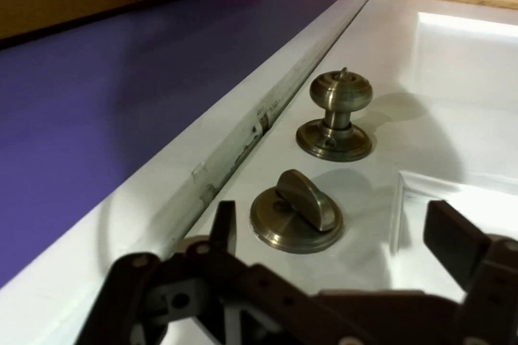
How long is the raised thumb-turn at (306, 199), measured along its longest visible side? Tell me briefly.
=> Somewhere around 4.9cm.
Tell me how wide the raised thumb-turn at (306, 199) is. Tell me briefly.
=> The raised thumb-turn at (306, 199): about 2.0cm.
Which is farther away in this picture, the brass door knob at (340, 94) or the top lock at (281, 227)? Tell me briefly.
=> Farther: the brass door knob
